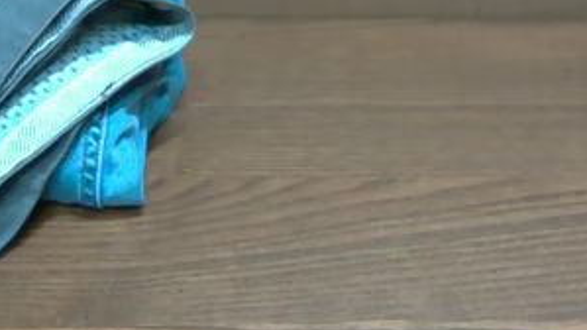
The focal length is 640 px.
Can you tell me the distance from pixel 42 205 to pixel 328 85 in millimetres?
244

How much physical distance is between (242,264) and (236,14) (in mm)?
339

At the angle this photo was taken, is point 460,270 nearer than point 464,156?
Yes

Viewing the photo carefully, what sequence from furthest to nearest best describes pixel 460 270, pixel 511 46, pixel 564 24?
pixel 564 24 > pixel 511 46 > pixel 460 270

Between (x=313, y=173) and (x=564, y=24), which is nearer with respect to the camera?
(x=313, y=173)

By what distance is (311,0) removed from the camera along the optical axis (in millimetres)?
616

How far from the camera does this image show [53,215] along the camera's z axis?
36.8 cm

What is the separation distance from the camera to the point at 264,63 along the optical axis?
1.784 ft

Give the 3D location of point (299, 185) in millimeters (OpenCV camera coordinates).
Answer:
(3, 13, 406)

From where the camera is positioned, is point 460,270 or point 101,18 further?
point 101,18

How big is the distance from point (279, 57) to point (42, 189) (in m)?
0.266

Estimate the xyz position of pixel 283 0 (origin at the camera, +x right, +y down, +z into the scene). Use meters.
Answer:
(-0.011, -0.154, 0.614)

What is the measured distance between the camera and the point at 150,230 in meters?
0.363

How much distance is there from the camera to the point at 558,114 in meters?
0.498

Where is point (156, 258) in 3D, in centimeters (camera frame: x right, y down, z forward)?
(-7.6, 5.1, 34.4)

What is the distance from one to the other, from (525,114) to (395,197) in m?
0.156

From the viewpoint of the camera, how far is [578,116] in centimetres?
49.6

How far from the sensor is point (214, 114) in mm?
470

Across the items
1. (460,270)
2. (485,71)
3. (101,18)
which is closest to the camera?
(460,270)

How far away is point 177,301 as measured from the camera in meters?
0.320

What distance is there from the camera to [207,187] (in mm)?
398

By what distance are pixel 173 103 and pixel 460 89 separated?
227mm

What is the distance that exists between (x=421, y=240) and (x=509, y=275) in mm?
51
